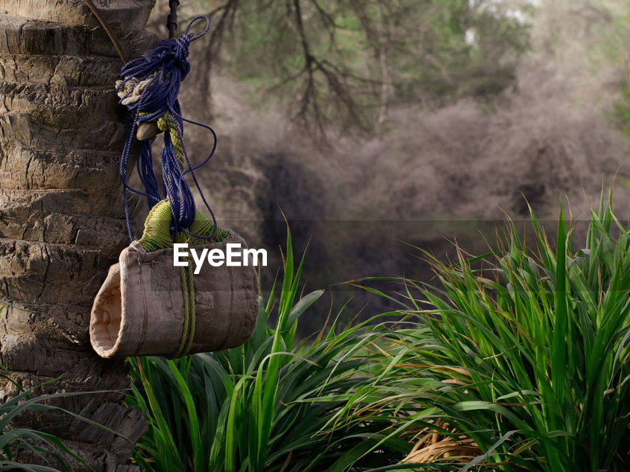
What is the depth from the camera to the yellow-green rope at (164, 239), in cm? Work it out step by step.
Edge pixels: (221, 228), (175, 357)
Physical size across the view ~ 25.4 cm
Size in the image = sqrt((221 - 175)**2 + (357 - 228)**2) = 137 px
Focal length ~ 2060 px
Depth = focal length * physical size / size in the image = 2060 * 25.4 / 137 = 381.9 cm
